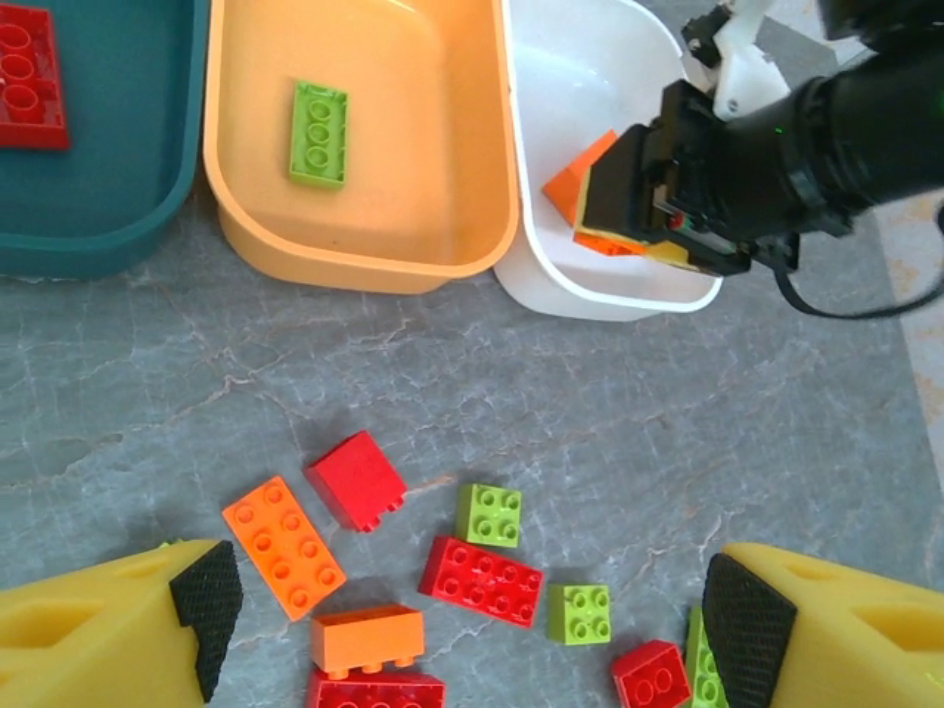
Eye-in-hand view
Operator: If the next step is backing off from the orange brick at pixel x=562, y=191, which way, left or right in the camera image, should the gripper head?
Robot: Left.
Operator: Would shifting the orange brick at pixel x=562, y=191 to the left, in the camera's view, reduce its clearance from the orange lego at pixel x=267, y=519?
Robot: Yes.
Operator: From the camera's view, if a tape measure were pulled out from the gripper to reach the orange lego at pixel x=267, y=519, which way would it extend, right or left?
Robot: Left.
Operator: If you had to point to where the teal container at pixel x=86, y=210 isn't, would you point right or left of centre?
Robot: Right.
